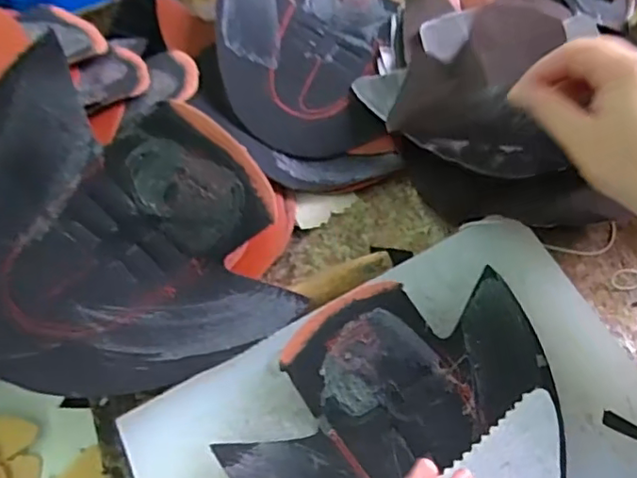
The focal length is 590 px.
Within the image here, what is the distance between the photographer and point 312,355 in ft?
1.190

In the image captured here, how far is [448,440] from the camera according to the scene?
329 mm

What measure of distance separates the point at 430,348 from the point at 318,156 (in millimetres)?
195

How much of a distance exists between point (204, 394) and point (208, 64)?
0.816 feet

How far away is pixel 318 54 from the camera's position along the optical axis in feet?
1.657

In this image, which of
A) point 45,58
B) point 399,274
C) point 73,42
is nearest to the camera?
point 45,58

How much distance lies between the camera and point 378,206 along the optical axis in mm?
462

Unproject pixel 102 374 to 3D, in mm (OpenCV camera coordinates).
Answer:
(-127, 84, 382)

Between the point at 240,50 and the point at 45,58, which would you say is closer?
the point at 45,58

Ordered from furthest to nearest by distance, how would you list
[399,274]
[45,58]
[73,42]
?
1. [73,42]
2. [399,274]
3. [45,58]

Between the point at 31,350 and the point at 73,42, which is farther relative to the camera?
the point at 73,42

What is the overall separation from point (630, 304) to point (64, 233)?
1.179ft

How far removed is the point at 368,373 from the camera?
0.354 m

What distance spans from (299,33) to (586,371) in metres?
0.349

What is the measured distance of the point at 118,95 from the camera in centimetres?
41.1

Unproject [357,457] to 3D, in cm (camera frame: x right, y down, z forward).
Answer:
(2.4, 12.9, 33.9)

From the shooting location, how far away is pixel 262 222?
1.243 ft

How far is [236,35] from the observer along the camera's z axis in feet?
1.617

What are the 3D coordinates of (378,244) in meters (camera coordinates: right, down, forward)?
(0.048, 0.005, 0.446)

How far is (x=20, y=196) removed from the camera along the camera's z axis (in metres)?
0.365

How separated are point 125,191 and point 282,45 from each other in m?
0.198

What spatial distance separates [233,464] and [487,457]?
147 mm

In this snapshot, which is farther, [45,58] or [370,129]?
[370,129]
